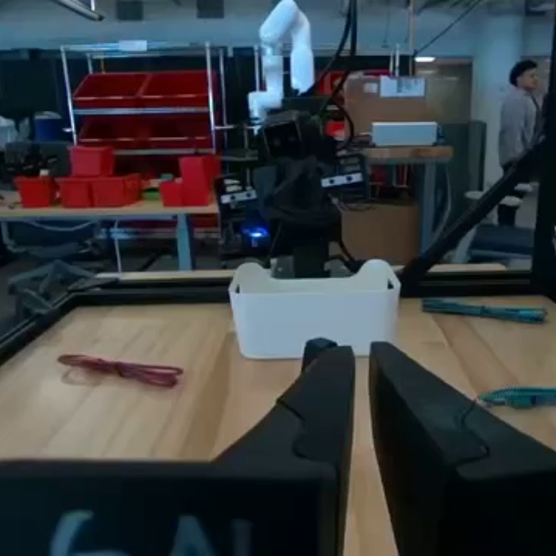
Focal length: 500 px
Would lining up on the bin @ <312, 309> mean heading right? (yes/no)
no
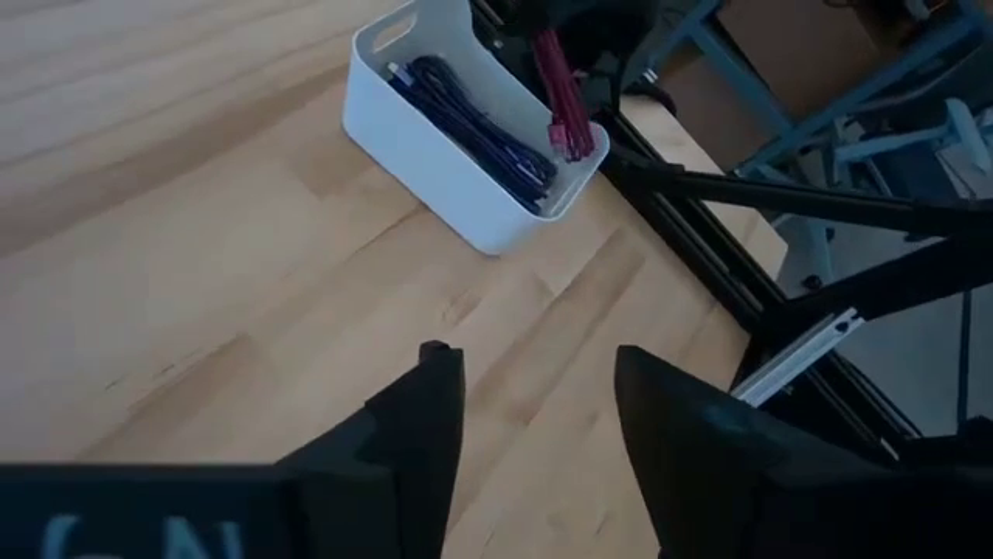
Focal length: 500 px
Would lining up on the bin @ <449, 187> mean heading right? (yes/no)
no
